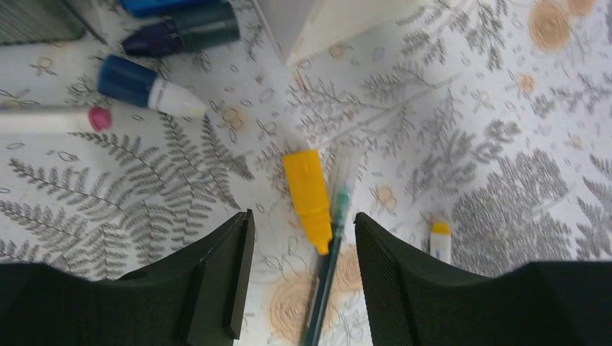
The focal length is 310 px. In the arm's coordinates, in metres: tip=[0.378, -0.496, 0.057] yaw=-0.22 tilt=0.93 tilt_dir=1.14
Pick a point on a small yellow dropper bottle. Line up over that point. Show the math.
Small yellow dropper bottle: at (302, 163)
Going straight down, the gripper lands at: (285, 208)
Offset right in the picture ~ 0.007 m
Offset up in the picture ~ 0.026 m
Picture right, in the arm's axes = (cos(yaw), sin(yaw)) = (cos(-0.22), sin(-0.22)) = (0.976, -0.218)
Picture up, in the arm's axes = (-sin(yaw), cos(yaw)) = (0.218, 0.976)
Move = offset right * picture right + offset up * picture up = 0.007 * (0.976, -0.218) + 0.026 * (0.218, 0.976) = (0.013, 0.024) m
Goal = tip + move = (0.378, -0.496) + (0.013, 0.024) = (0.391, -0.472) m
Length of the move = sqrt(0.013**2 + 0.024**2) = 0.027 m
Already lined up (within 0.02 m)? 0.027 >= 0.02, so no
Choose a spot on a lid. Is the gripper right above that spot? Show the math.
Lid: at (126, 78)
Going straight down, the gripper lands at: (285, 208)
Offset right in the picture ~ -0.082 m
Offset up in the picture ~ 0.066 m
Picture right, in the arm's axes = (cos(yaw), sin(yaw)) = (cos(-0.22), sin(-0.22)) = (0.976, -0.218)
Picture up, in the arm's axes = (-sin(yaw), cos(yaw)) = (0.218, 0.976)
Move = offset right * picture right + offset up * picture up = -0.082 * (0.976, -0.218) + 0.066 * (0.218, 0.976) = (-0.066, 0.082) m
Goal = tip + move = (0.378, -0.496) + (-0.066, 0.082) = (0.312, -0.414) m
Length of the move = sqrt((-0.066)**2 + 0.082**2) = 0.105 m
Lined up (within 0.02 m)? 0.105 >= 0.02, so no
